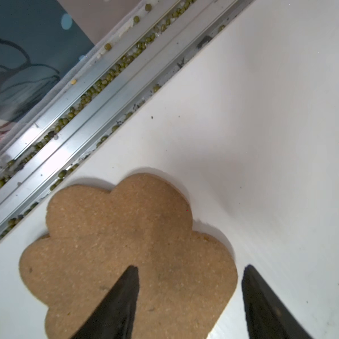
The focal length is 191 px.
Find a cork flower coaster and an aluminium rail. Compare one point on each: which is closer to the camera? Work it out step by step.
Cork flower coaster: at (125, 249), depth ≈ 11.2 cm
Aluminium rail: at (49, 121), depth ≈ 15.7 cm
Depths: 11.2 < 15.7
Closer to the camera: cork flower coaster
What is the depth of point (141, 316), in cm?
11.6
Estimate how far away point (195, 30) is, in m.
0.127
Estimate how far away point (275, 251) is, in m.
0.122
